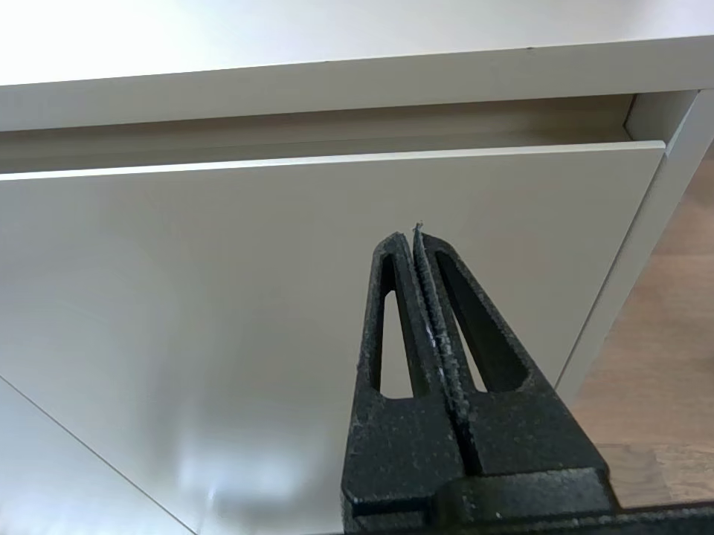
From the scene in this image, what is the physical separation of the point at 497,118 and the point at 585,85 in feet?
0.136

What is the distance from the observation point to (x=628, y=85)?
0.222 meters

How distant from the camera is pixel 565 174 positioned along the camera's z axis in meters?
0.246

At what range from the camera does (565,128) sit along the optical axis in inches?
9.85

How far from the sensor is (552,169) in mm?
243

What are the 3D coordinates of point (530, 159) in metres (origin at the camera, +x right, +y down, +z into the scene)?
(0.086, -0.054, 0.238)

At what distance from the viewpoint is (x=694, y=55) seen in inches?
8.23

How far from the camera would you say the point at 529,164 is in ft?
0.787

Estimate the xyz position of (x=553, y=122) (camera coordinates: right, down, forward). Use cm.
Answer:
(10.2, -7.5, 24.8)

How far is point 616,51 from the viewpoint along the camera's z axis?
0.683 feet

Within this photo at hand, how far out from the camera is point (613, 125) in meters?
0.257

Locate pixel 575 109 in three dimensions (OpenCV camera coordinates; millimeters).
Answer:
(113, -82, 247)

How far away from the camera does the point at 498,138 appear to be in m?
0.247
